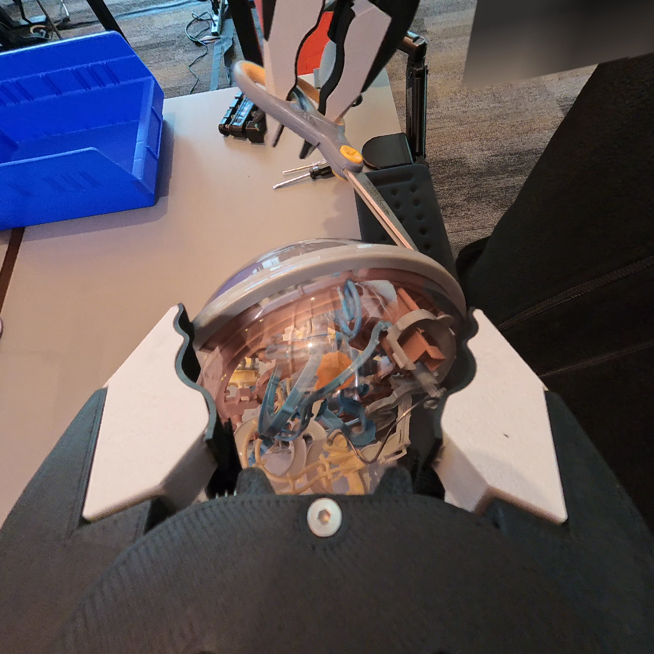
> between pixel (x=597, y=254) and pixel (x=114, y=346) which is further from camera
Reply in plain English.
Farther: pixel (x=114, y=346)
> Which sits further from the lens, pixel (x=439, y=380) or pixel (x=409, y=355)? Reply in plain English.
Farther: pixel (x=439, y=380)
> At what distance from the camera does pixel (x=595, y=124) appear? Reply in plain English.
Around 17.4 centimetres.
> Say which is more distant from the camera: pixel (x=140, y=195) or pixel (x=365, y=467). Reply in plain English.
My answer is pixel (x=140, y=195).
